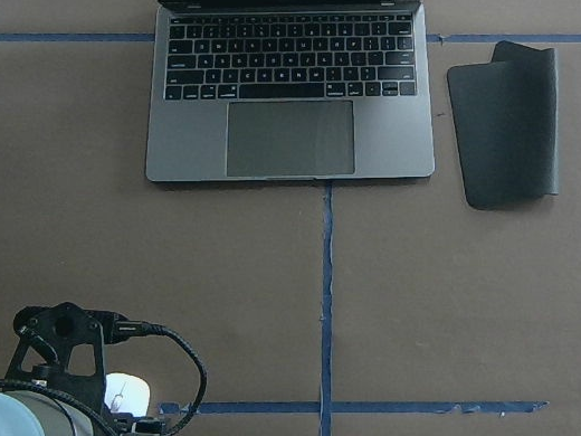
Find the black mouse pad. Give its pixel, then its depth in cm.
(506, 105), 86.2 cm
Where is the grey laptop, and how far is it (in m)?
(289, 43), 0.890 m
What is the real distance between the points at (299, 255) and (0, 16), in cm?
44.7
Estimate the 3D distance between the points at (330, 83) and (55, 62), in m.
0.315
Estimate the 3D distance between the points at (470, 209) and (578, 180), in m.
0.122
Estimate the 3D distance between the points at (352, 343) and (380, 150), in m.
0.203
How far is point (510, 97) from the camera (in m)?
0.864
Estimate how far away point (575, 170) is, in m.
0.847
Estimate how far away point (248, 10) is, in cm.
89.8
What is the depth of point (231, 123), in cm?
85.1
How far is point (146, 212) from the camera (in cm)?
82.3
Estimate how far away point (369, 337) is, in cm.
78.3
